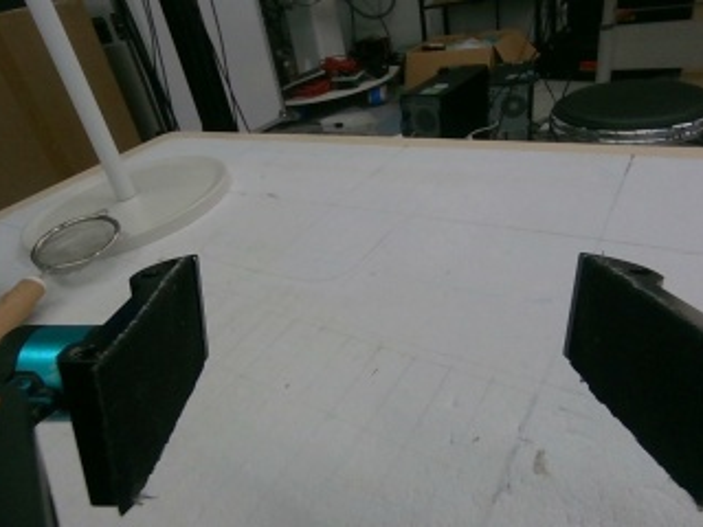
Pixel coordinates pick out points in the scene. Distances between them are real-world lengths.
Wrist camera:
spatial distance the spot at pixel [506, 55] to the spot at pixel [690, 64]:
1.06 meters
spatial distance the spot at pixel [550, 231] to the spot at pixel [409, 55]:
2.71 meters
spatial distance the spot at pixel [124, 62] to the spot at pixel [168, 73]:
0.77 meters
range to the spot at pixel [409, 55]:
2.75 meters
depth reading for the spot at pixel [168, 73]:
1.51 meters
